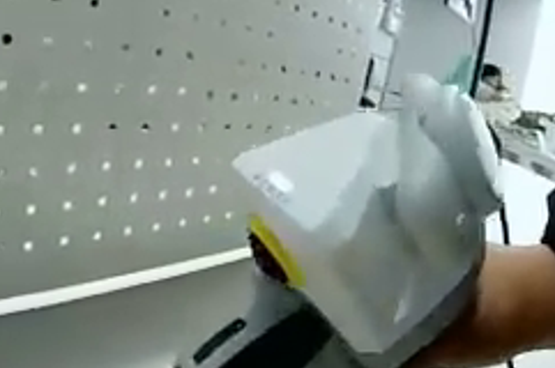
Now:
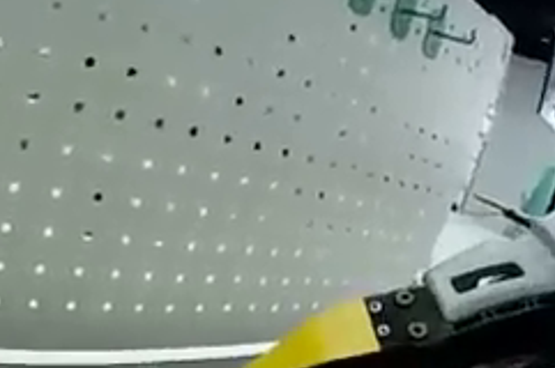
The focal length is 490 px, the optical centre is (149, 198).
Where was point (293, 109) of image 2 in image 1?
[177, 8]
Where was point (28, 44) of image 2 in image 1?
out of view
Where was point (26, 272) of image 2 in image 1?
out of view
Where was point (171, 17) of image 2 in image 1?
out of view
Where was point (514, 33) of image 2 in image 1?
out of view
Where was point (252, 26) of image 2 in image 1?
out of view
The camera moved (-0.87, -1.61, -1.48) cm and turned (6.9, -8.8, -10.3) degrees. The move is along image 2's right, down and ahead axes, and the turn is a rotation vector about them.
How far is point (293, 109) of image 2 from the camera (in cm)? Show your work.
Match in image 1: (177, 8)
Lens distortion: too large to triangulate
Depth: about 32.3 cm
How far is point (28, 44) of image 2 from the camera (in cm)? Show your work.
Match in image 1: out of view, so can't triangulate
Depth: about 24.1 cm
